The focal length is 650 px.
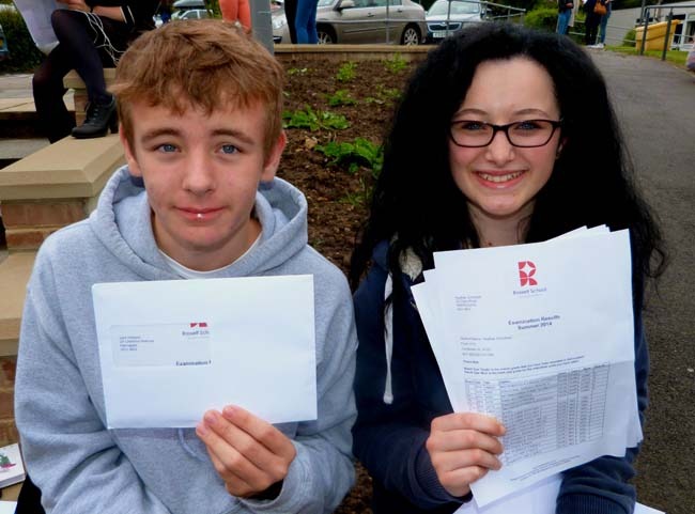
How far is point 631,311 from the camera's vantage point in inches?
54.8

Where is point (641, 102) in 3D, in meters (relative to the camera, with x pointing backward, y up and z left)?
(-10.29, 2.46, -4.66)

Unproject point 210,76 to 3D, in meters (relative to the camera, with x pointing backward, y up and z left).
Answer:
(-1.34, 0.37, 0.28)

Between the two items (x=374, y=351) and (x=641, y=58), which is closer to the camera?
(x=374, y=351)

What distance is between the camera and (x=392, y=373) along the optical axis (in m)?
1.65

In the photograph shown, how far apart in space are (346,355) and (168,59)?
0.77 m

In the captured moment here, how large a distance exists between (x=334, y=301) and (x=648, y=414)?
7.21 ft

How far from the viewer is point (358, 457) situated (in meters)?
1.70

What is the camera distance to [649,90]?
11344mm

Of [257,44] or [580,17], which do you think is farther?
[580,17]

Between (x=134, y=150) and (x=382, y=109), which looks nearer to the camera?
(x=134, y=150)

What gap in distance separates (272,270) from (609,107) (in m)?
0.99

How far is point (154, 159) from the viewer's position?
4.40 feet

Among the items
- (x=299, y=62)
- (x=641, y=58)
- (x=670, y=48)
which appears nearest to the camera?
(x=299, y=62)

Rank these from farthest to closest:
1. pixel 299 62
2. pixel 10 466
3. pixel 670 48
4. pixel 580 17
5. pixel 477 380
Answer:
pixel 580 17 > pixel 670 48 > pixel 299 62 > pixel 10 466 > pixel 477 380

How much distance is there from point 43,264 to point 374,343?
2.63 ft

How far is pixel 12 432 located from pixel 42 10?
2.55m

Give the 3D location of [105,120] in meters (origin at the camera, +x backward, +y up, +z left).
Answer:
(-3.67, 0.77, 1.37)

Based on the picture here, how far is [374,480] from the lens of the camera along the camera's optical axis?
1.78 metres

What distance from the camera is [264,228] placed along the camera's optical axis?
160 centimetres

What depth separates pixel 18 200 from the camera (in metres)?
2.75

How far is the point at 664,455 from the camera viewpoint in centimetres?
279

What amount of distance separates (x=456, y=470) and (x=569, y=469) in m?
0.36
